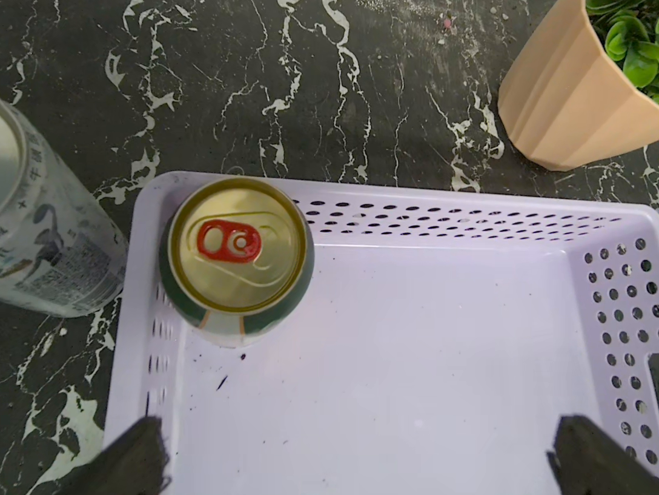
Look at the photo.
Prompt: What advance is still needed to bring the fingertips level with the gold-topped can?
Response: approx. 7.8cm

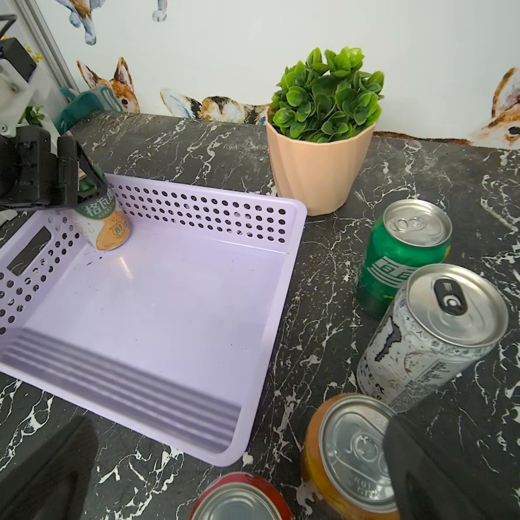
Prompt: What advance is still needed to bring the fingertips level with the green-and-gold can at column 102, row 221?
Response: approx. 31.7cm

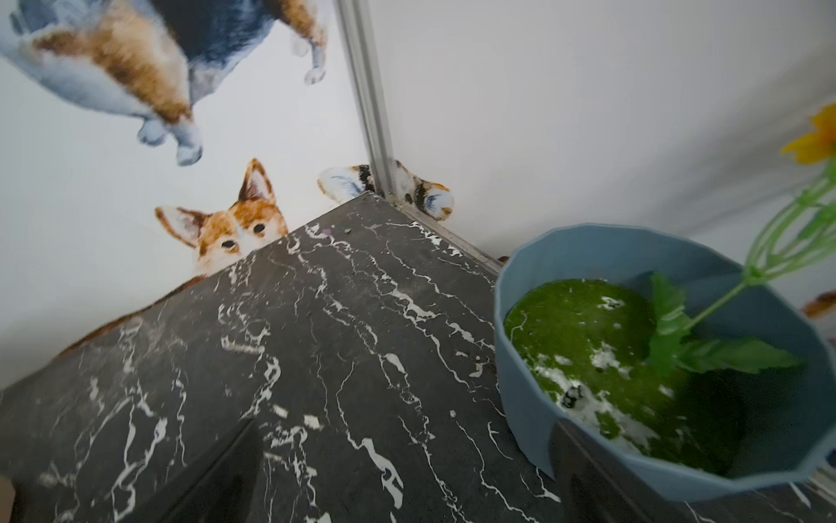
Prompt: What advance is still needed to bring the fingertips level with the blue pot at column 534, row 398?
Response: approx. 3.1cm

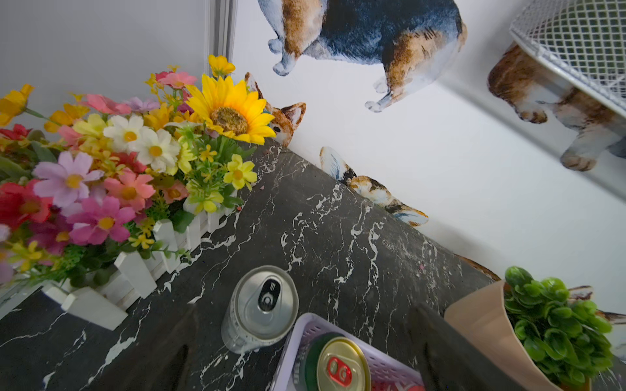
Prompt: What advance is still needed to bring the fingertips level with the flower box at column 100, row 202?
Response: approx. 6.2cm

